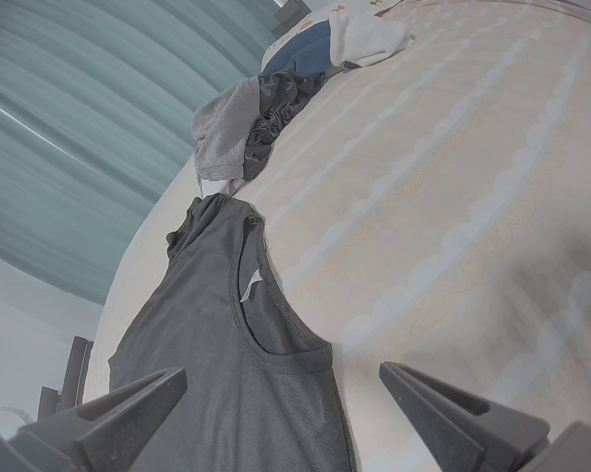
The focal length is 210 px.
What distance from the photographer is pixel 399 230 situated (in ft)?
0.474

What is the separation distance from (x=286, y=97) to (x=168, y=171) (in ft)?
4.685

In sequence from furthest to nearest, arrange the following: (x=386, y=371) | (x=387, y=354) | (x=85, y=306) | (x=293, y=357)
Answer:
(x=85, y=306) → (x=293, y=357) → (x=387, y=354) → (x=386, y=371)

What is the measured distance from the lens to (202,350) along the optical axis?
0.201m

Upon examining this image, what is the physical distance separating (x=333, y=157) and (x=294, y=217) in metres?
0.084

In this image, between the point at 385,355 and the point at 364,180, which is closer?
the point at 385,355

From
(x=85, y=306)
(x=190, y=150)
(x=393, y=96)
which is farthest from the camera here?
(x=85, y=306)

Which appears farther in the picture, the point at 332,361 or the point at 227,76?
the point at 227,76

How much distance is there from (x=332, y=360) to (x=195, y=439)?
16.7 cm

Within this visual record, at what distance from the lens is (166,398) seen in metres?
0.064

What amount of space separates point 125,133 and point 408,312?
1.784 meters

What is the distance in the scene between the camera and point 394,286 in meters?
0.126

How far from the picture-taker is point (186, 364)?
20.3cm

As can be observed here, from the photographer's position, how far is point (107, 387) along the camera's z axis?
360mm

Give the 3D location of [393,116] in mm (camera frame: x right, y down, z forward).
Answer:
(108, -132, 210)

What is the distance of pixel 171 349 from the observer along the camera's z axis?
235 mm

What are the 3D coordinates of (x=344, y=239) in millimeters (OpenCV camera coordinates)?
(39, 2, 170)

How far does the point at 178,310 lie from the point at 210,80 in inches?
59.49

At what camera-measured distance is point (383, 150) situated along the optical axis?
0.194 metres

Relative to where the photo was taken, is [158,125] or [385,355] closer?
[385,355]

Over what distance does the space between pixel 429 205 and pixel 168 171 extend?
172.0cm

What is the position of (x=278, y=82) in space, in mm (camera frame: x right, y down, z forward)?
(-26, -277, 343)

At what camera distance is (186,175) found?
0.842 metres
